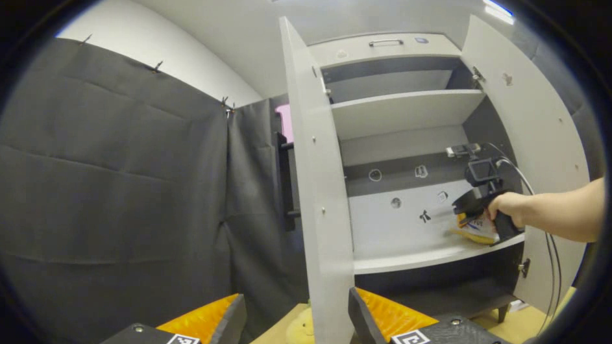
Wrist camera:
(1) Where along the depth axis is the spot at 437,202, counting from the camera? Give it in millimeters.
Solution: 668 millimeters
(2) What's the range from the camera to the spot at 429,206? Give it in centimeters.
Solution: 67.6 centimeters
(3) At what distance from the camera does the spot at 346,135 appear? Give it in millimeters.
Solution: 788 millimeters
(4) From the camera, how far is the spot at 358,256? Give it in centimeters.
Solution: 71.9 centimeters
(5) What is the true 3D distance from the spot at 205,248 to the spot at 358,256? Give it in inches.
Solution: 33.1 inches
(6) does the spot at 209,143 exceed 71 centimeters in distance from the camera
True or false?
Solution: True
